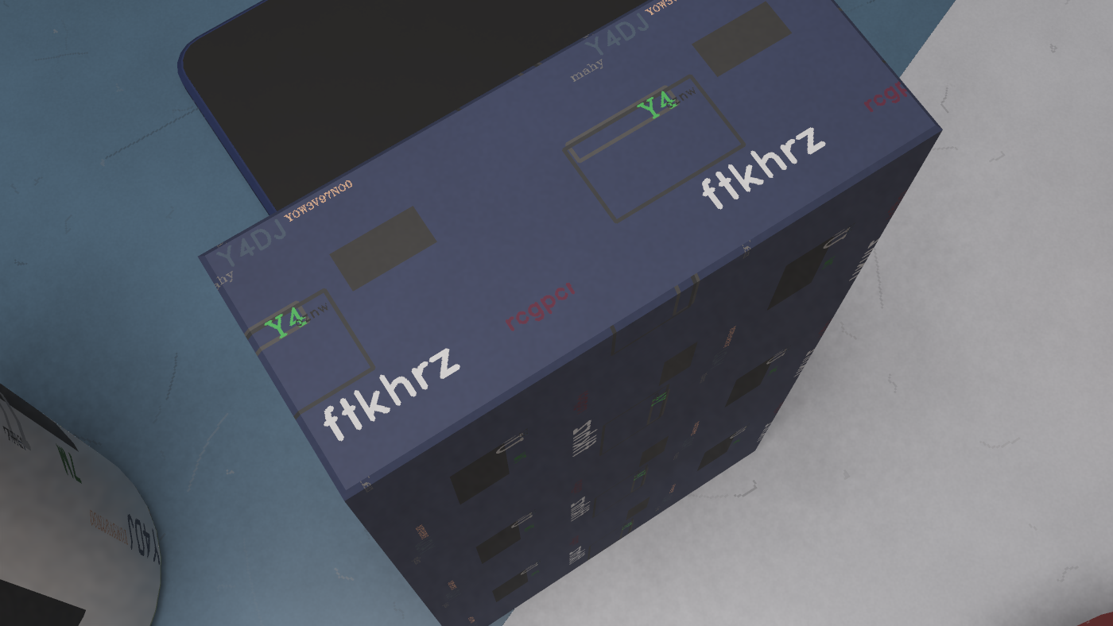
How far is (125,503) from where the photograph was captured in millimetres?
296

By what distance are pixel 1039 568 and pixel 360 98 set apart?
0.694ft

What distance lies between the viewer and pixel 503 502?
0.660 feet

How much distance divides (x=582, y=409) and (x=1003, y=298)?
198 millimetres

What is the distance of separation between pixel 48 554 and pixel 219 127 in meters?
0.141

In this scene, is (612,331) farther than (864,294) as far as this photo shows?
No

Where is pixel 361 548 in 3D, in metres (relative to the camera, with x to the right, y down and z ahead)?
(-0.048, 0.058, 0.319)

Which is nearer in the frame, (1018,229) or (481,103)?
(481,103)

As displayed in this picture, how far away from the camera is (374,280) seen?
0.157m

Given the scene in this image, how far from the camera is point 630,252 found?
15.9 cm

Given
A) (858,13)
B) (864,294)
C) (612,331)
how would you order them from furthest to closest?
(858,13)
(864,294)
(612,331)

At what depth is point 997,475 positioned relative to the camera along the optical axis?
32.5 centimetres

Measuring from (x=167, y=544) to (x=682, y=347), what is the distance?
0.605 feet

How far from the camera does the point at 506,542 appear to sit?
0.759 feet

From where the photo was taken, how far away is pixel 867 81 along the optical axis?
0.546 feet

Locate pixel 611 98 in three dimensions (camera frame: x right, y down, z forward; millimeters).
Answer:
(7, -27, 166)

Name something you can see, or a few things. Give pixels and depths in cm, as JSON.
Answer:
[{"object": "box", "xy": [578, 285], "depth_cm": 15.7}]

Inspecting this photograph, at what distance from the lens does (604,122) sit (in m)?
0.165
